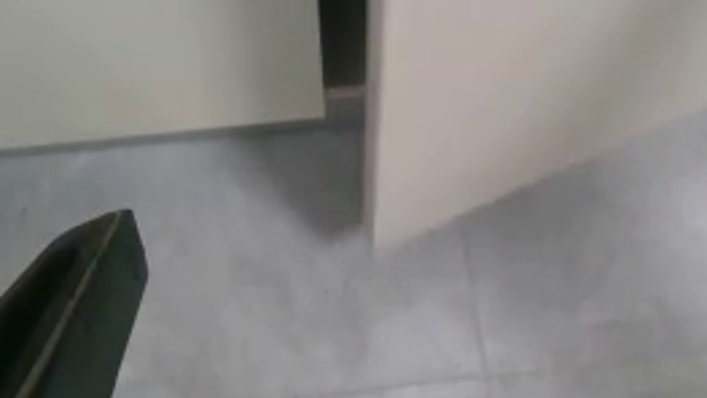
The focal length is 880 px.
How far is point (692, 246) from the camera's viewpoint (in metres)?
0.849

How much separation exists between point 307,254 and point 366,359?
11.7 centimetres

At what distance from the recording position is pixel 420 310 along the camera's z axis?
82.8 cm

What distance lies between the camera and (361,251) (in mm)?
855

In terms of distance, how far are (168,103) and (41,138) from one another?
0.386 feet

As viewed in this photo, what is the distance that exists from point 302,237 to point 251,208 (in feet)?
0.192

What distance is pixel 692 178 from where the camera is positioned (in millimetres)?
877

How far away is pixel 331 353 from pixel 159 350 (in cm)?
15.9

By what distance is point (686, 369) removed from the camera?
31.57 inches

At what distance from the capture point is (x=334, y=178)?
879 millimetres

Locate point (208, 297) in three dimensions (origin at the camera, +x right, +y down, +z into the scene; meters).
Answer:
(-0.136, 0.093, 0.835)

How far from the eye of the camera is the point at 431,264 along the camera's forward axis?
84.7 centimetres

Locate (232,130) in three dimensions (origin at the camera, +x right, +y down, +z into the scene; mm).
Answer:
(-119, -67, 891)

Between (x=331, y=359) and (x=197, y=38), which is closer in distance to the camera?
(x=197, y=38)

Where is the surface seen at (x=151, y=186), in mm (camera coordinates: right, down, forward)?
(-196, -11, 875)

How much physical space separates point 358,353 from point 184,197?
23.1 cm

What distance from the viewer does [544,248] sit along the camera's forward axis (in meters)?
0.852

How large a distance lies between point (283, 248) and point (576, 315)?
289 millimetres

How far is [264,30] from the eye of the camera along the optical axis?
2.186 ft
